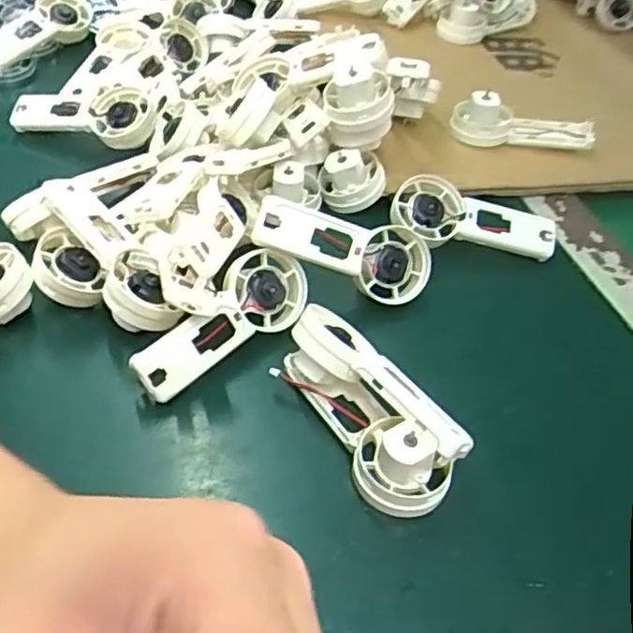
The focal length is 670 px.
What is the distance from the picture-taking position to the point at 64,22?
0.524 meters

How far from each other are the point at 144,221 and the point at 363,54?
0.171 m

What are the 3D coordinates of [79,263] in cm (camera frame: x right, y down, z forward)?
(-11.5, -2.6, 32.7)

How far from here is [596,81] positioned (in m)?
0.536

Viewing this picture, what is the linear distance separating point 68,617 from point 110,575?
0.034 feet

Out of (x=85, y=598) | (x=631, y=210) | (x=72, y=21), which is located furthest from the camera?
(x=72, y=21)

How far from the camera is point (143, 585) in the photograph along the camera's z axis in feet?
0.421

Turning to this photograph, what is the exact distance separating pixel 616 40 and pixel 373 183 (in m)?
0.356

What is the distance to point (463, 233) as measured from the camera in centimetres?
37.8

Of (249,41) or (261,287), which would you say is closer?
(261,287)

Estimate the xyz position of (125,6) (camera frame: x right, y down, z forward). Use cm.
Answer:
(-15.6, -25.3, 55.0)

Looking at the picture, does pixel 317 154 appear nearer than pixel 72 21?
Yes

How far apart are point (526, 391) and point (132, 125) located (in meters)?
0.284

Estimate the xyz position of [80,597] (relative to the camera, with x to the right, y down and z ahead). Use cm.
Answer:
(-4.5, 5.3, 12.8)

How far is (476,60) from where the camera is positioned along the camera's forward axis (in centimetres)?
54.6

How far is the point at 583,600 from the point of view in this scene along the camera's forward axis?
251 mm

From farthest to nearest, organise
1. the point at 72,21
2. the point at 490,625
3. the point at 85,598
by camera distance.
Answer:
the point at 72,21 > the point at 490,625 > the point at 85,598

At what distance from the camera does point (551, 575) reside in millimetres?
260

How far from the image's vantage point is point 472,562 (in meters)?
0.263

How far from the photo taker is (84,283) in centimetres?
32.5

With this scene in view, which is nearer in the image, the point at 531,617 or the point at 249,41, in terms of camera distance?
the point at 531,617

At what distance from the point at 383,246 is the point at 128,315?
13.0 cm

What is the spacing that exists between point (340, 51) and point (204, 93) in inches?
4.30
